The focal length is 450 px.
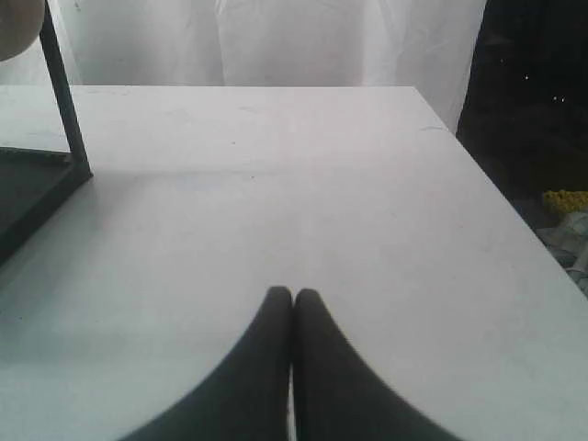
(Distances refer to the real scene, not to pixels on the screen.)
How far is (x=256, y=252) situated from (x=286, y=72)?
1.534ft

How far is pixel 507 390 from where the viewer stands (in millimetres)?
282

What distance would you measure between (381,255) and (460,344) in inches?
3.91

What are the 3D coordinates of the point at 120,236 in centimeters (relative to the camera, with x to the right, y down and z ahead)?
(-15.1, 3.1, 39.9)

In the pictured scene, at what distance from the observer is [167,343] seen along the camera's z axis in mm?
304

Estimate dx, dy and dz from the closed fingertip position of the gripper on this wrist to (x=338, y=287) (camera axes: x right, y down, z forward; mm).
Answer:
(36, 35, 232)

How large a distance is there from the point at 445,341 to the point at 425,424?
270mm

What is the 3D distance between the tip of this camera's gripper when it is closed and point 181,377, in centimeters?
19.2

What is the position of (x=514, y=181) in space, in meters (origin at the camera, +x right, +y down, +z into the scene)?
(0.758, -0.069, 1.559)

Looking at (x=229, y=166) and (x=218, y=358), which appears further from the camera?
(x=229, y=166)

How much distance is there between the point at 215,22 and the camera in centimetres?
72.6

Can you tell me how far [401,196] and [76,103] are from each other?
0.483 metres

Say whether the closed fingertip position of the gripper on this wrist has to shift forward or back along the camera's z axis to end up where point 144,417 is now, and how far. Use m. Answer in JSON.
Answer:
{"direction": "forward", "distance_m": 0.140}

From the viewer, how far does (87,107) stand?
64.5 cm

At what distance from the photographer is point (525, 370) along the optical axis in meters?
0.294

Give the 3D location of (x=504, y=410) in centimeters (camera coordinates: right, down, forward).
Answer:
(12.6, 12.4, 27.1)

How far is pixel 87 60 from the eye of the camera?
751 mm

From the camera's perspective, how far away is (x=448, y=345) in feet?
1.013

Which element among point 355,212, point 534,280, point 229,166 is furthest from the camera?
point 229,166

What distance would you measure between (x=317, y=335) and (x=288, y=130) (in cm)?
52.4

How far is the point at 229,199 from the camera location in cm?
45.3

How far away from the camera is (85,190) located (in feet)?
1.512

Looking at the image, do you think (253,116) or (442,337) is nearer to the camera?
(442,337)

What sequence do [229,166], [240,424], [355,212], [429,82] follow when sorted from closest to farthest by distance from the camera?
[240,424] → [355,212] → [229,166] → [429,82]

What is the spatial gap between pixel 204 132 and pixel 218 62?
0.742ft

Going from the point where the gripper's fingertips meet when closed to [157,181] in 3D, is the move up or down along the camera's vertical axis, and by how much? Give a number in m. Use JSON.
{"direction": "up", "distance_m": 0.053}

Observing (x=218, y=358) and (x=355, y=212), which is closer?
(x=218, y=358)
